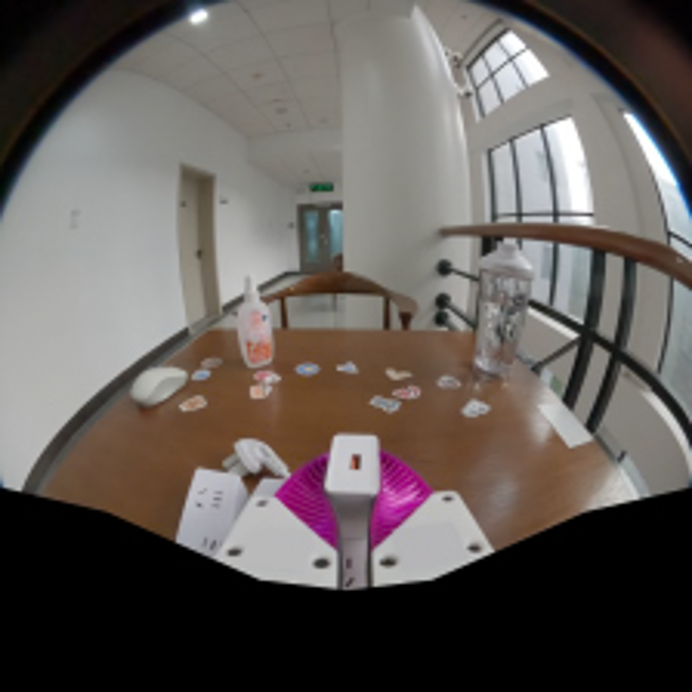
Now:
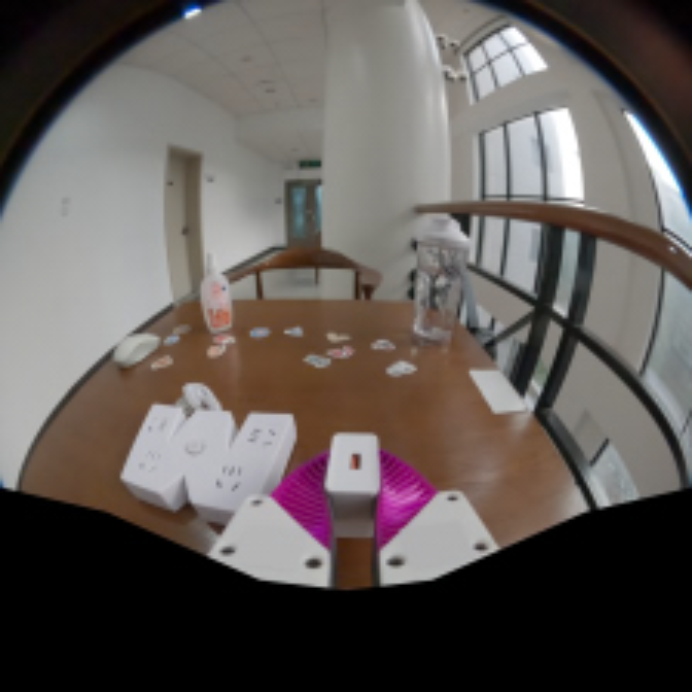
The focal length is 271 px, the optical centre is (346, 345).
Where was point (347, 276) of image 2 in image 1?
[376, 303]
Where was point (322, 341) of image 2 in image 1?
[383, 379]
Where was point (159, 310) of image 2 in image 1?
[171, 335]
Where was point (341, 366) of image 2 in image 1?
[412, 408]
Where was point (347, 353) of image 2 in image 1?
[415, 393]
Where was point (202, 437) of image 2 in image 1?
hidden
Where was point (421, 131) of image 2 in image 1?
[442, 151]
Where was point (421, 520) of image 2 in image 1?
on the gripper
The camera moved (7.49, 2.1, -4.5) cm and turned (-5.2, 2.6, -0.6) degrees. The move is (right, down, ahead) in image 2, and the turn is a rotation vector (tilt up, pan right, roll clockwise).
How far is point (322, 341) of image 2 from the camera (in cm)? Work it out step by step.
Match in image 1: (383, 379)
Lens distortion: small
Corrected for the turn = (383, 379) rotated by (5.2, -2.6, 0.6) degrees = (370, 354)
Disparity in x = 370 - 322 = 48 px
Pixels from centre = 370 - 346 = 24 px
Depth = (focal length × move right - pixels from centre × move ahead) / disparity = (271 × 7.49 - 24 × (-4.5)) / 48 = (2029.79 - (-108)) / 48 = 2137.79 / 48 = 44.5 cm
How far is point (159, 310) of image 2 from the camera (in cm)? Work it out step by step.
Match in image 1: (171, 335)
Lens distortion: too large to triangulate
Depth by eye ≈ 249.5 cm
